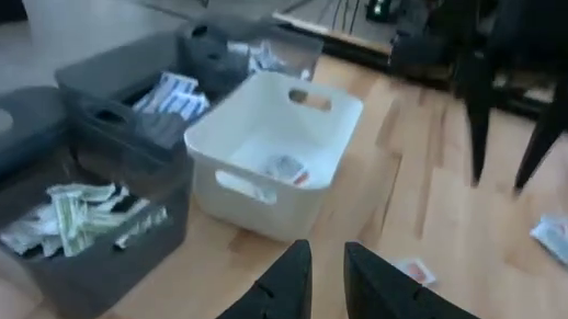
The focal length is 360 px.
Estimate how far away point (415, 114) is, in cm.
48.4
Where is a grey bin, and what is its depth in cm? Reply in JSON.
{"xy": [40, 151], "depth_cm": 33.7}
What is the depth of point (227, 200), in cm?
29.6
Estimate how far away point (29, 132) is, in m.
0.324
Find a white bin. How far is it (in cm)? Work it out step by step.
Position in the image: (262, 126)
Edges: (199, 119), (332, 177)
Span in the image = √((332 − 199)² + (177 − 119)²) = 145 px
Physical span ≈ 15.1 cm
Distance from the camera = focal length × physical span ÷ span in the image = 360 × 15.1 ÷ 145 = 37.5 cm
